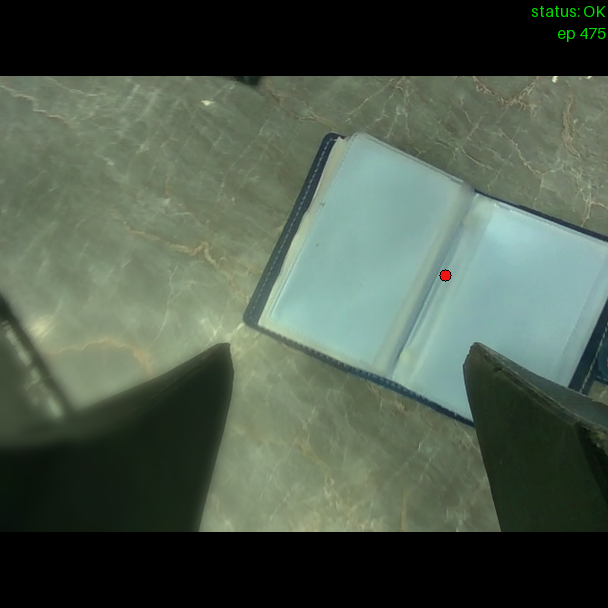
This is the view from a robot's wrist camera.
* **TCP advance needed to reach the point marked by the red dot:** 47 mm
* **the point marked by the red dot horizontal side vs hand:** right
